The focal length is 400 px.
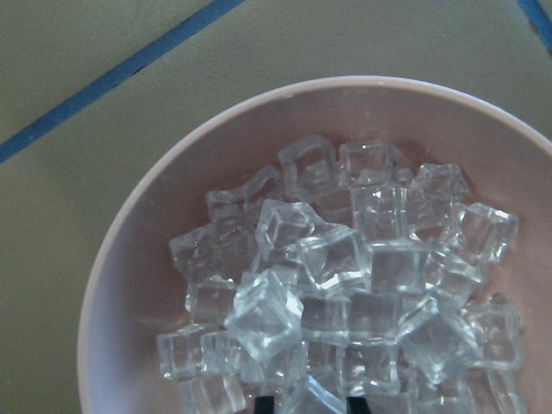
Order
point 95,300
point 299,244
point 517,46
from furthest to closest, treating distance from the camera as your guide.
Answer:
1. point 517,46
2. point 299,244
3. point 95,300

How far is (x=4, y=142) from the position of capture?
245 millimetres

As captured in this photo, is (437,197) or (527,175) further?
(437,197)

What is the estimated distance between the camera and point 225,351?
18.0cm

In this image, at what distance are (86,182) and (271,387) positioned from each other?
0.161 meters

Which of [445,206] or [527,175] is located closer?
[527,175]

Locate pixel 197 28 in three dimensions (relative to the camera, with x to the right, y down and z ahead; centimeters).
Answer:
(-4.7, -10.6, 23.8)

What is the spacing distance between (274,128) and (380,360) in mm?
109

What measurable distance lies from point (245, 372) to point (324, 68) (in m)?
0.171

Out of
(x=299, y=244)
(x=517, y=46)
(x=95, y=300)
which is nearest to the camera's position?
(x=95, y=300)

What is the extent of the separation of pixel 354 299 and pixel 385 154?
0.065 m

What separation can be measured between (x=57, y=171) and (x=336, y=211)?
174 millimetres

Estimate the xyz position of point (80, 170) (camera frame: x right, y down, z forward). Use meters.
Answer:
(-0.120, -0.022, 0.243)

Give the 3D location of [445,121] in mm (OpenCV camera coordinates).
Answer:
(63, -32, 150)

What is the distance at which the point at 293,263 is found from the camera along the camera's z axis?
6.88 inches

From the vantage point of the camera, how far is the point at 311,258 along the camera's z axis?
0.173 meters

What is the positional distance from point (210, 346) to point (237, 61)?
0.526ft

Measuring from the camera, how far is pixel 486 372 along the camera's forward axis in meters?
0.176

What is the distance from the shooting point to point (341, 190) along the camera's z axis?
184mm

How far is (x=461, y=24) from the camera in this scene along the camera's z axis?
232mm

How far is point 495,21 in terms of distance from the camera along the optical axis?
0.231m

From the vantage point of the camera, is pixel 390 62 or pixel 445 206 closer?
pixel 445 206

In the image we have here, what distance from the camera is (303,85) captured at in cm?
13.7
